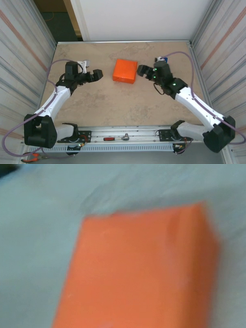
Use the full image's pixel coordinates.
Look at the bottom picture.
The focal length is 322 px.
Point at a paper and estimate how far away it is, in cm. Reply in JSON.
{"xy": [135, 287], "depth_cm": 30.0}
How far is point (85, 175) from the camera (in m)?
0.536
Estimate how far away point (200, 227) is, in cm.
30.0
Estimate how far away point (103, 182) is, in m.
0.505
